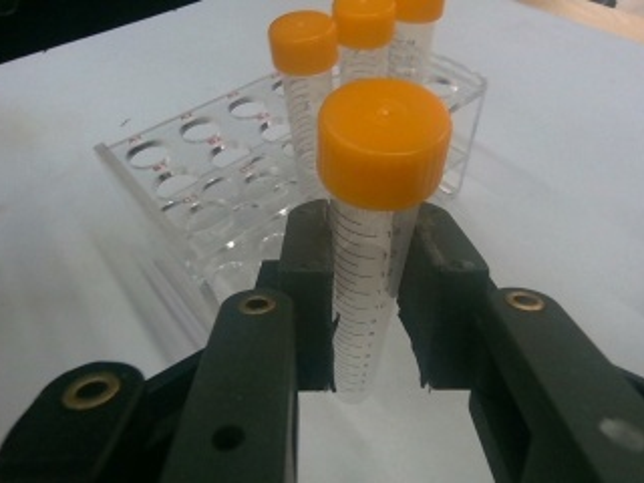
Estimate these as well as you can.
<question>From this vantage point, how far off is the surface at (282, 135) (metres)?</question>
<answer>0.182 m</answer>
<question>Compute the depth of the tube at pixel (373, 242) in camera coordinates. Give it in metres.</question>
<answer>0.072 m</answer>
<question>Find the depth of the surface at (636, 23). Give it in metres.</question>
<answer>0.417 m</answer>
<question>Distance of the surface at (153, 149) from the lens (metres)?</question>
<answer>0.182 m</answer>
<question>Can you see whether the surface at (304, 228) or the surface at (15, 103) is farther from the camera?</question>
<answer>The surface at (15, 103)</answer>
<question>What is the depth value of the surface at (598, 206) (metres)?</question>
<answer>0.240 m</answer>
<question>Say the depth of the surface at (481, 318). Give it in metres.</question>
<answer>0.075 m</answer>
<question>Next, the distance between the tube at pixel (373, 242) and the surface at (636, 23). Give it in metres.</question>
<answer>0.505 m</answer>
